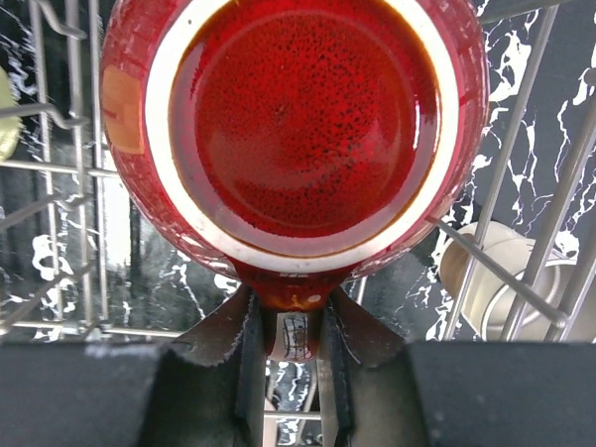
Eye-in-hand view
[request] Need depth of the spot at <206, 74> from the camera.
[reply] About 3.4 in.
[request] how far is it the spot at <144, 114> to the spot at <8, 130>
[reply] About 6.5 in.
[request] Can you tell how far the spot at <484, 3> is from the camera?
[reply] About 9.4 in.
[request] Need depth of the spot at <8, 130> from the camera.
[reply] About 7.9 in.
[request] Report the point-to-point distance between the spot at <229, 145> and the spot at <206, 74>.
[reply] About 0.6 in.
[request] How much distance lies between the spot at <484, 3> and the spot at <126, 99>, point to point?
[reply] About 9.5 in.
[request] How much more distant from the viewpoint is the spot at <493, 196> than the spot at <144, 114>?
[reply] About 3.7 in.
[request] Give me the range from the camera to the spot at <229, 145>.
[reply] About 3.7 in.
